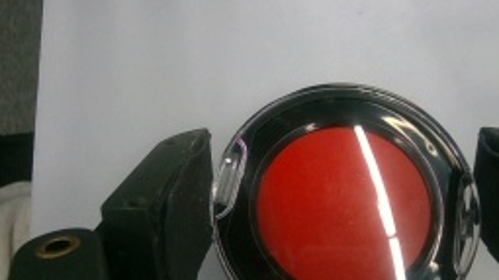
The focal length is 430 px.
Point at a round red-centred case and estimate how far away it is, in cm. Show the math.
Location: (345, 214)
Endpoints: (214, 214), (478, 214)
Apparent size = 478 - 214 = 264 px
Real size ≈ 5.6 cm
Depth = focal length * real size / apparent size = 430 * 5.6 / 264 = 9.1 cm
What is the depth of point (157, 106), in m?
0.132
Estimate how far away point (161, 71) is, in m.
0.138
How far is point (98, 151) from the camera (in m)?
0.125
